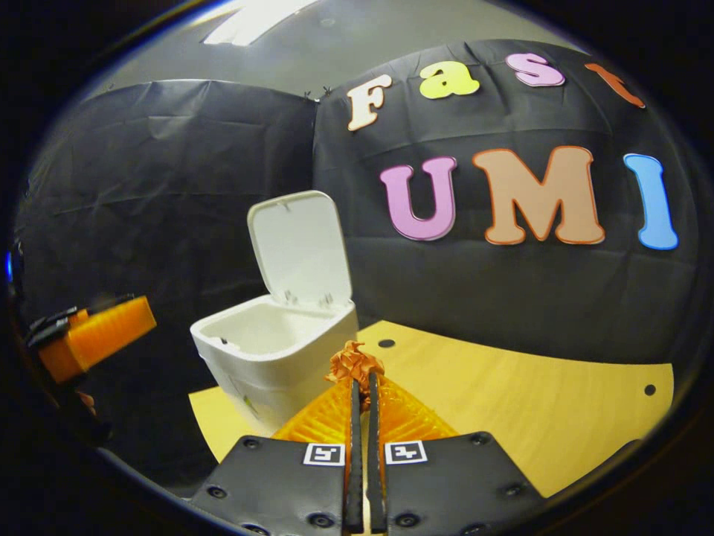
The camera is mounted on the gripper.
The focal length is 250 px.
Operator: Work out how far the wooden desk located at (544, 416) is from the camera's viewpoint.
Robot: That's 267 mm.
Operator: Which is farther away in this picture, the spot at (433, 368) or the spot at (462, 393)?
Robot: The farther one is the spot at (433, 368).
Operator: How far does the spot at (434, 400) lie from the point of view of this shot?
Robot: 400 mm, roughly.
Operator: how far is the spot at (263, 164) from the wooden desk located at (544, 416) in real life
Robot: About 1409 mm.
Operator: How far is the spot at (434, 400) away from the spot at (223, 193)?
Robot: It comes to 1177 mm.
